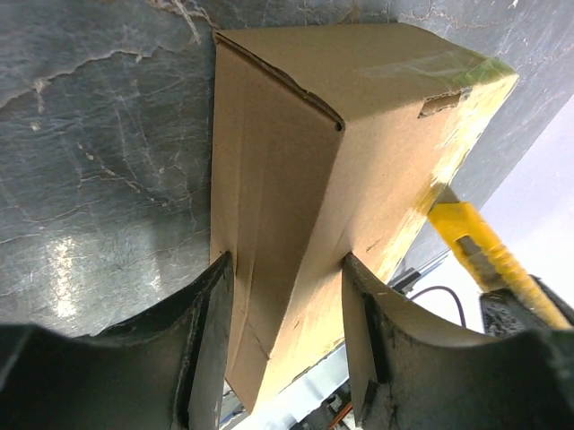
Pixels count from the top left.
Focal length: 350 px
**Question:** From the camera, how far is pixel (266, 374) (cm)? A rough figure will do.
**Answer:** 16 cm

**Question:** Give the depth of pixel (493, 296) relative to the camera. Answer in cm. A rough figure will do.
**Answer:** 15 cm

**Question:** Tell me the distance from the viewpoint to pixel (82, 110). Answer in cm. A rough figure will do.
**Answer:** 8 cm

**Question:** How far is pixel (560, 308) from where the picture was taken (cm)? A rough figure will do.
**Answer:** 15 cm

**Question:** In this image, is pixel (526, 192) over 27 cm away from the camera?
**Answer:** Yes

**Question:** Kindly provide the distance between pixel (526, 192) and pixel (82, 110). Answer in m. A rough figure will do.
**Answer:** 0.77 m

